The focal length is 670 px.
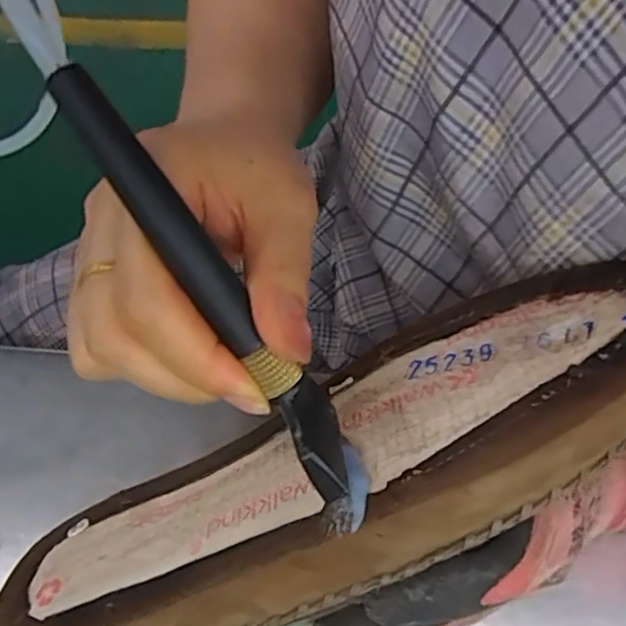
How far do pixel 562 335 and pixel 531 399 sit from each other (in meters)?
0.031

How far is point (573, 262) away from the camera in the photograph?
0.827 feet

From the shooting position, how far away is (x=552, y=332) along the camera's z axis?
0.219 meters

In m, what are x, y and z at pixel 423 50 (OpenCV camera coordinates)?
(0.041, -0.093, 0.261)

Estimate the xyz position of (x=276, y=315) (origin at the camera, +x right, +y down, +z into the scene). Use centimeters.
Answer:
(-1.0, 0.2, 18.2)

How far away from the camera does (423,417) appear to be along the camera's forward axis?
21.2 cm

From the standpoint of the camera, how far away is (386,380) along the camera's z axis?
0.238m

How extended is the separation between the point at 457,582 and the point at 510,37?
184 mm

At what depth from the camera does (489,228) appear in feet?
0.925

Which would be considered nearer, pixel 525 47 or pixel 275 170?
pixel 275 170

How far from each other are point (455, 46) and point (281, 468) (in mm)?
161

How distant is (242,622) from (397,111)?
0.207 m

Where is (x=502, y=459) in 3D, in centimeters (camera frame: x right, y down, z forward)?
(5.4, 4.2, 18.5)

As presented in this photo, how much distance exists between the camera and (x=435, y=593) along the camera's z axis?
0.200 m

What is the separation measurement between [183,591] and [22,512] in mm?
162

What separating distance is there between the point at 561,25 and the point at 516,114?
0.100 feet

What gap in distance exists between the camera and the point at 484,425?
19.7 centimetres

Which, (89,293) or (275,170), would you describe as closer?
(89,293)

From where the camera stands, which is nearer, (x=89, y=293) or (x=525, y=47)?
(x=89, y=293)

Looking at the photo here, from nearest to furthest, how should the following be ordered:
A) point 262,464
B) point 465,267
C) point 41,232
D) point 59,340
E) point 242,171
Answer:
point 242,171 → point 262,464 → point 465,267 → point 59,340 → point 41,232

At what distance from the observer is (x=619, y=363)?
19.4 cm

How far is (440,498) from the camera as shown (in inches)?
7.21

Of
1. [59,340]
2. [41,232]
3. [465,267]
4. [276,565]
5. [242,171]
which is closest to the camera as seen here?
[276,565]
